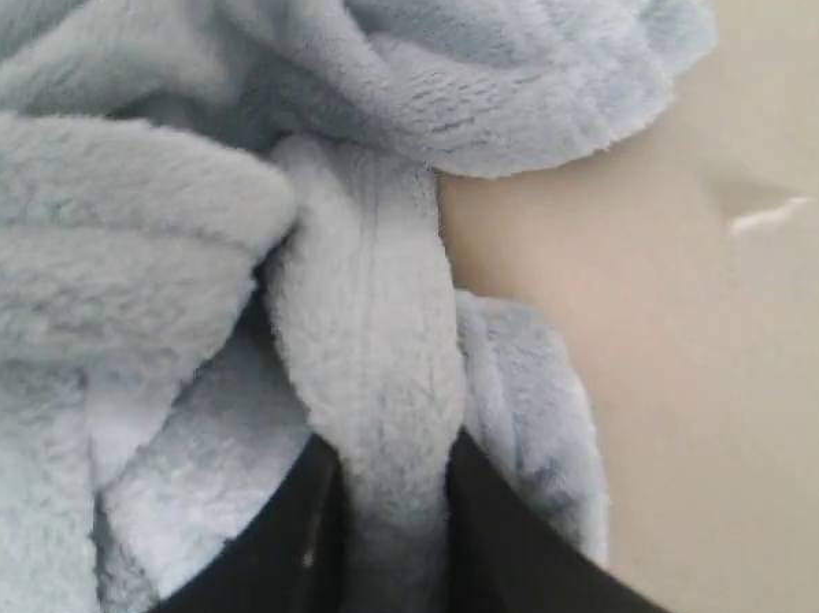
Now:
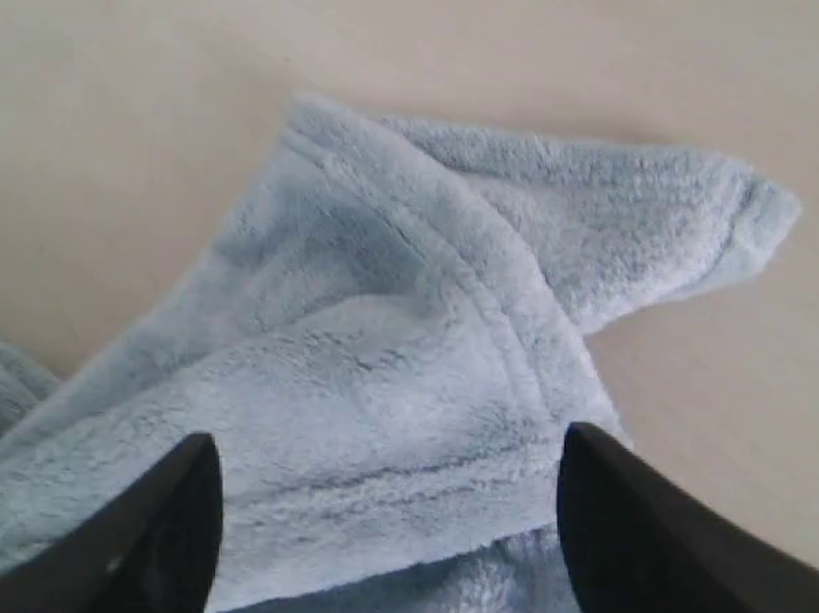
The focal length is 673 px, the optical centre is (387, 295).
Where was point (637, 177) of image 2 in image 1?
out of view
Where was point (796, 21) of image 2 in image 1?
out of view
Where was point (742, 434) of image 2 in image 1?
out of view
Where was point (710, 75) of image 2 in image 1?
out of view
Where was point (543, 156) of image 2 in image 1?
out of view
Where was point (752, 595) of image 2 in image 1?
on the gripper
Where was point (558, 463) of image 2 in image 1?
on the gripper
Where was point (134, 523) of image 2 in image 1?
on the gripper
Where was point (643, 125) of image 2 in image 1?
out of view
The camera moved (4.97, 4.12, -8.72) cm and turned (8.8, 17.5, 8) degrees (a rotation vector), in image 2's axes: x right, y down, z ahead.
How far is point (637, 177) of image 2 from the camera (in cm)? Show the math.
Same point in image 1: out of view, so can't triangulate
Depth by eye ≈ 20.9 cm
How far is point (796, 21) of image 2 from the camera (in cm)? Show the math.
Same point in image 1: out of view, so can't triangulate
Depth by eye ≈ 21.1 cm
